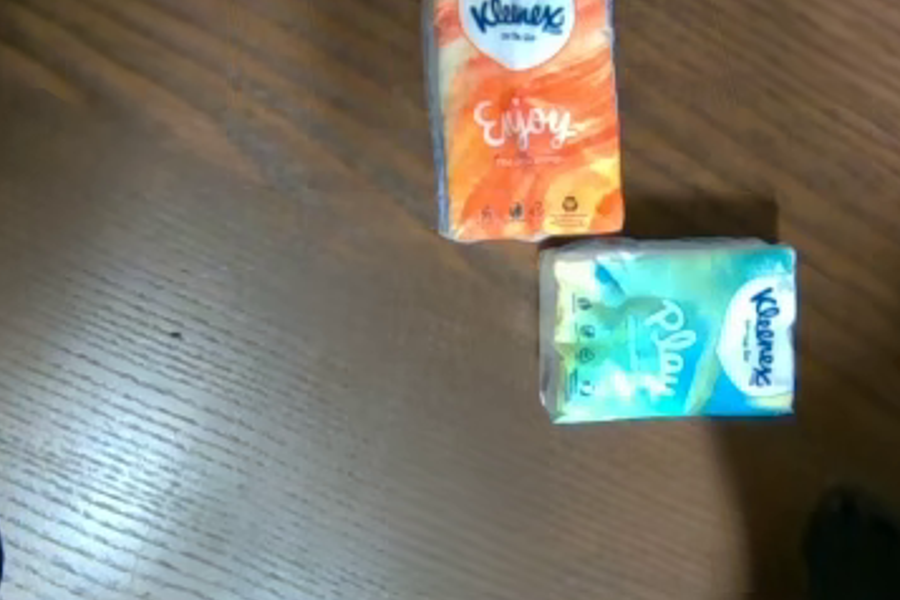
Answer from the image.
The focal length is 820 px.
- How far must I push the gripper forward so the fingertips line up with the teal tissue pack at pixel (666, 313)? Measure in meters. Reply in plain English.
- The remaining forward travel before the fingers are even with the teal tissue pack at pixel (666, 313) is 0.134 meters.
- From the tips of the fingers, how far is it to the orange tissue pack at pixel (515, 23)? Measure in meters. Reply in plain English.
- The orange tissue pack at pixel (515, 23) sits 0.168 meters from the gripper's fingertips.
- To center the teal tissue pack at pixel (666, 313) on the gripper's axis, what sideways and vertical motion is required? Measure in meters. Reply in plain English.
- In the end effector's frame, pointing the fingers straight at the teal tissue pack at pixel (666, 313) calls for a shift of 0.080 meters right and 0.052 meters down.
